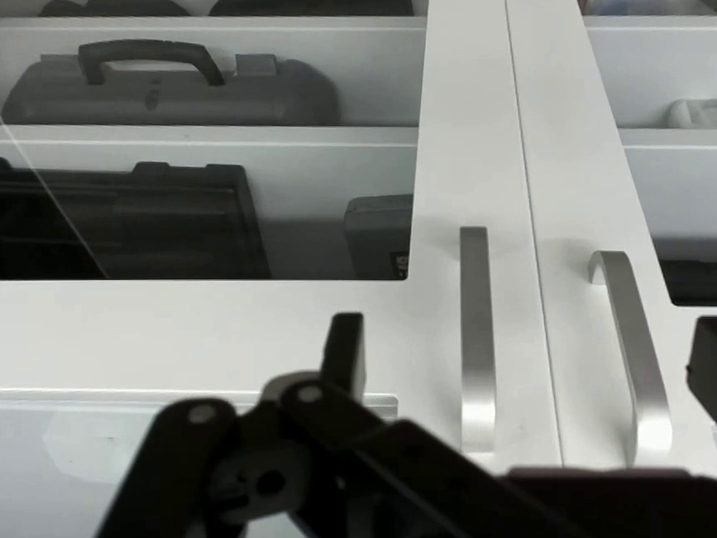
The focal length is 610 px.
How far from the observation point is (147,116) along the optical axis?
0.627 m

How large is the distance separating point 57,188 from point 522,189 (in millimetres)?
384

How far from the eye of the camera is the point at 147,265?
0.542 meters

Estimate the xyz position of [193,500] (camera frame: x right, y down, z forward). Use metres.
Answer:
(-0.023, 0.033, 0.089)

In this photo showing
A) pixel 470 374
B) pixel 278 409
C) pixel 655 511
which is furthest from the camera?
pixel 470 374

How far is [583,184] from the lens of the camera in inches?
13.90

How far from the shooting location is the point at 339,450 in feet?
0.315

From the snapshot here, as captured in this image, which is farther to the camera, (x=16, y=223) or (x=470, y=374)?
(x=16, y=223)

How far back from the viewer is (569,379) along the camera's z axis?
259mm

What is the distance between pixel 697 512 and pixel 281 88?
0.598 m

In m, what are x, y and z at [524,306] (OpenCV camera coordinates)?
(0.080, 0.018, 0.286)

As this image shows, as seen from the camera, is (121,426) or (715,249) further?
(715,249)

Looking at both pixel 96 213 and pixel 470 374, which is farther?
pixel 96 213

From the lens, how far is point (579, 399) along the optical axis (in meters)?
0.251

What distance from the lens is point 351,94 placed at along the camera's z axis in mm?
690

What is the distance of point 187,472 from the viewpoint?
0.311ft

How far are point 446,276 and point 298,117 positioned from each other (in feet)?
1.206

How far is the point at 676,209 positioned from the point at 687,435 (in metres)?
0.316

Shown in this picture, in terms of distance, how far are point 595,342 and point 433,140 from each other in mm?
169

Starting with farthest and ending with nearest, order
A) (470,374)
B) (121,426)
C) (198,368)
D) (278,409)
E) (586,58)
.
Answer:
(586,58) > (121,426) > (198,368) > (470,374) > (278,409)

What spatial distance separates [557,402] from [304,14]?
65.6 centimetres

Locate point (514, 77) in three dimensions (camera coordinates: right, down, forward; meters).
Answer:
(0.115, -0.141, 0.438)

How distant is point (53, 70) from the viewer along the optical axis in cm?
66.9
